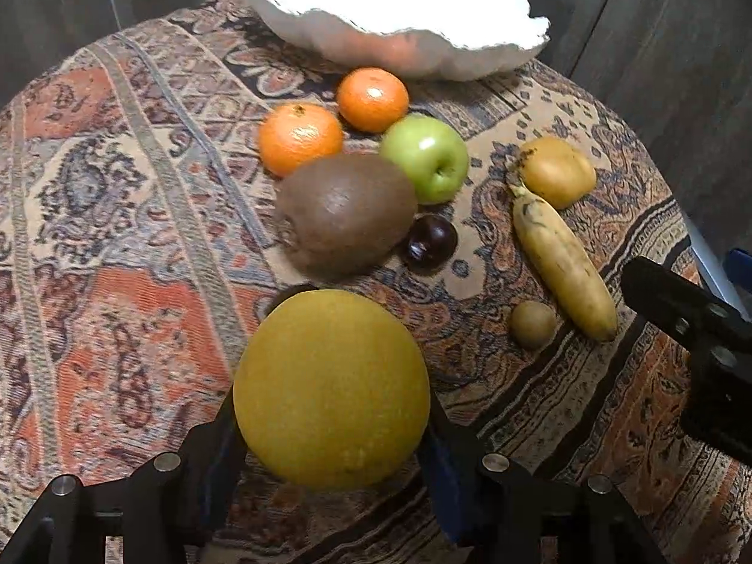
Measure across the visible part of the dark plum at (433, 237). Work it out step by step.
True size ≈ 2.9 cm
Edge pixels: (416, 271), (444, 217)
Size in pixels = √((444 − 416)² + (271 − 217)²) = 61 px
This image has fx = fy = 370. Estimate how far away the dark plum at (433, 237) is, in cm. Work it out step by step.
Distance from the camera = focal length × true size ÷ size in pixels = 370 × 2.9 ÷ 61 = 17.6 cm
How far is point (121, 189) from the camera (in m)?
0.190
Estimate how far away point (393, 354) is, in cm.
8.8
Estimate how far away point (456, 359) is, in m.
0.160
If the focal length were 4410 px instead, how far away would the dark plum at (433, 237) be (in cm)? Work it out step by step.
Distance from the camera = focal length × true size ÷ size in pixels = 4410 × 2.9 ÷ 61 = 209.7 cm
